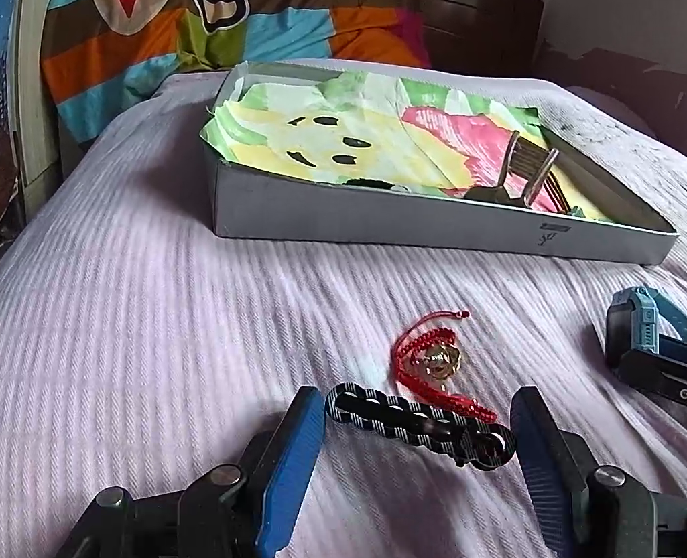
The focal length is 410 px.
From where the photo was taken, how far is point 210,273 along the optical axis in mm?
155

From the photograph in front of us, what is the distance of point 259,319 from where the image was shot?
0.472 ft

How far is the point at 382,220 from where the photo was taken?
19.1 centimetres

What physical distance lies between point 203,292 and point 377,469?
86 mm

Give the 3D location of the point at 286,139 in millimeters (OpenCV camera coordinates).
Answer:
(-43, -100, 285)

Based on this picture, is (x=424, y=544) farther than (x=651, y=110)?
No

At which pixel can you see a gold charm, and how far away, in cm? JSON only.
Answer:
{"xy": [433, 358], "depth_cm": 14.9}

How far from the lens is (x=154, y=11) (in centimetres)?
90.5

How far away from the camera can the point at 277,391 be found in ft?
0.40

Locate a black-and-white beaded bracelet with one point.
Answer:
(419, 427)

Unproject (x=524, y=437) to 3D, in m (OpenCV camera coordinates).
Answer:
(0.046, 0.042, 0.094)

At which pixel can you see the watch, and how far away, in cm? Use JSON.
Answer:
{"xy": [641, 318], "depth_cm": 16.1}

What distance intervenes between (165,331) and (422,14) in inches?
67.90

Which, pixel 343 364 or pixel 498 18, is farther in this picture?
pixel 498 18

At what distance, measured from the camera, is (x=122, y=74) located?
0.95 metres

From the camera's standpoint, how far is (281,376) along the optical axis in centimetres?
12.8

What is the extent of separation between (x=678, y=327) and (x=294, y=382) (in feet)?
0.68

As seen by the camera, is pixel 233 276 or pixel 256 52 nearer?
pixel 233 276

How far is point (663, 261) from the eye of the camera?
0.907 feet

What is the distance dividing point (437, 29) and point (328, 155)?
155.6cm
